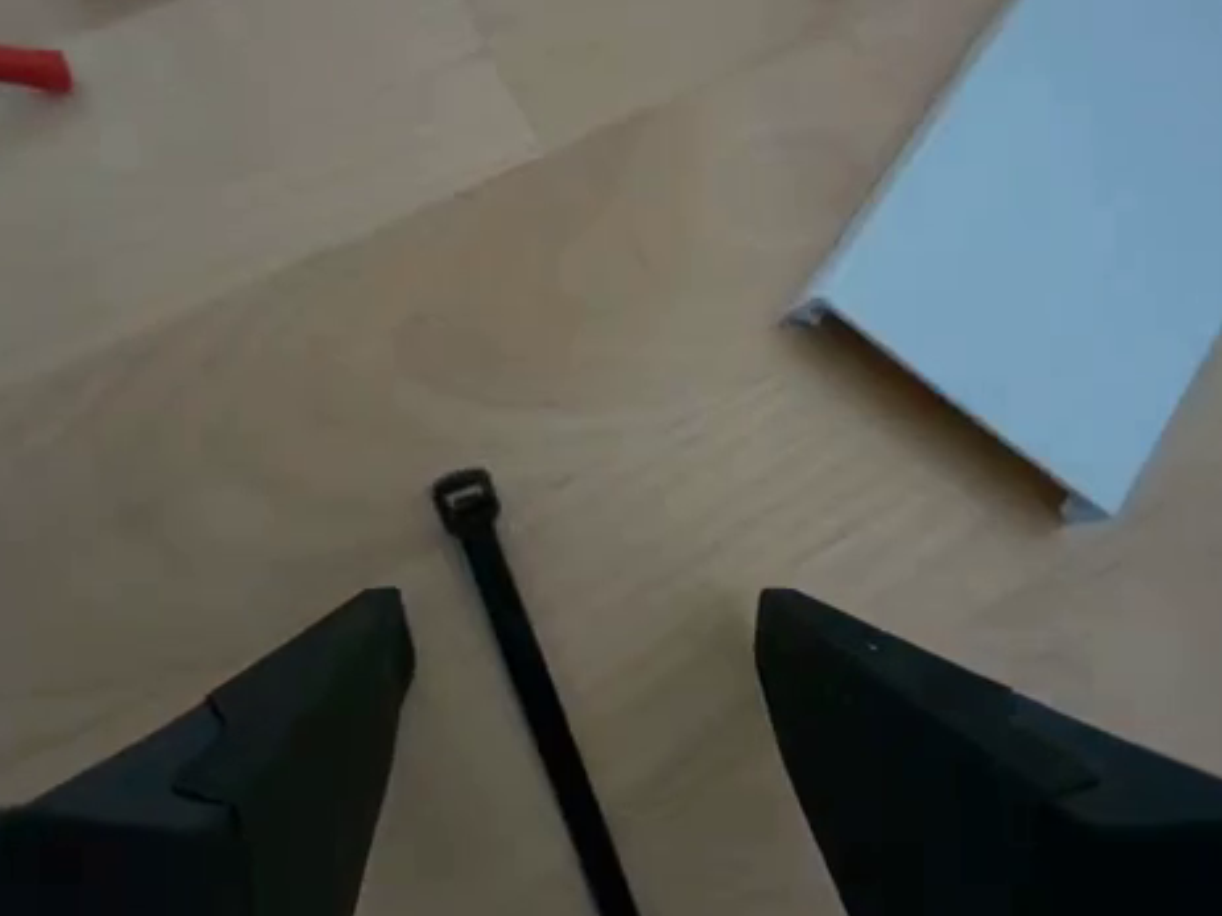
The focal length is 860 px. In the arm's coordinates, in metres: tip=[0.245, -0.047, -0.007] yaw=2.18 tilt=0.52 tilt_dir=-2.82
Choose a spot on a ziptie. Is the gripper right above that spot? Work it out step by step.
Ziptie: at (529, 690)
Where the gripper would land: (579, 628)
Error right in the image: about -0.007 m
Error up in the image: about -0.008 m
Image right, in the arm's axes = (cos(yaw), sin(yaw)) = (cos(2.18), sin(2.18)) = (-0.572, 0.820)
Image up, in the arm's axes = (-sin(yaw), cos(yaw)) = (-0.820, -0.572)
Move = error right * image right + error up * image up = -0.007 * (-0.572, 0.820) + (-0.008) * (-0.820, -0.572) = (0.011, -0.001) m
Target = tip + move = (0.245, -0.047) + (0.011, -0.001) = (0.256, -0.048) m
Length of the move = sqrt(0.011^2 + (-0.001)^2) = 0.011 m
Lined up (within 0.02 m)? 0.011 < 0.02, so yes
